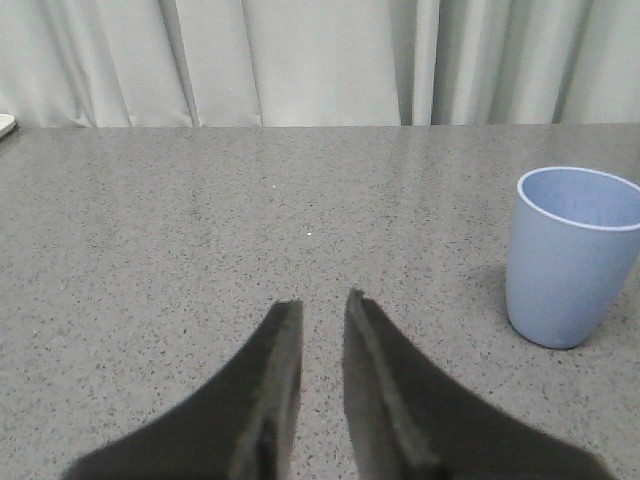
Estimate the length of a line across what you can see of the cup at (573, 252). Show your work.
Real size ≈ 12.1 cm
Edge pixels: (562, 348), (584, 168)
Size in the image = √((584 - 562)² + (348 - 168)²) = 181 px
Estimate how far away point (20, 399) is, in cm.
30.4
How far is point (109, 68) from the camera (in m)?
0.646
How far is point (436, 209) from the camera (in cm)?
49.7
